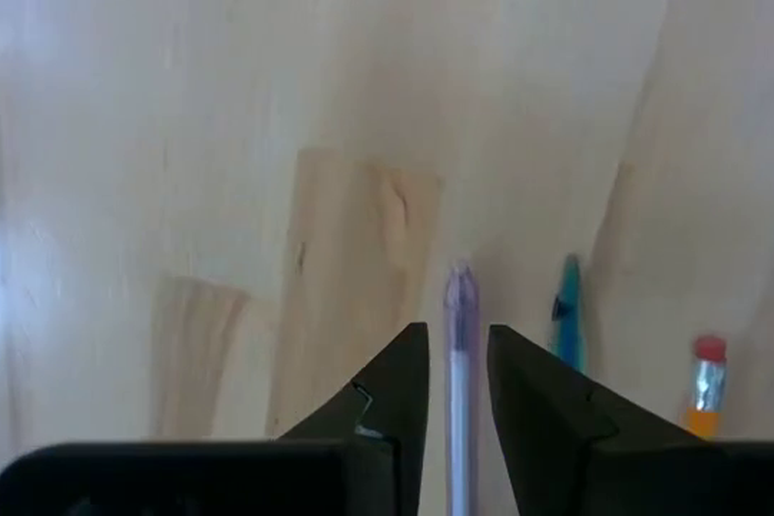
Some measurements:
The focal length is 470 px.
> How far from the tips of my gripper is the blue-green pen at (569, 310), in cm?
About 4.7 cm
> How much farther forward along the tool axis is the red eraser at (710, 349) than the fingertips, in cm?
About 2.4 cm
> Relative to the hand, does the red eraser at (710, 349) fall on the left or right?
Right
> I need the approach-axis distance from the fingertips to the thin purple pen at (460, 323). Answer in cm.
About 3.1 cm
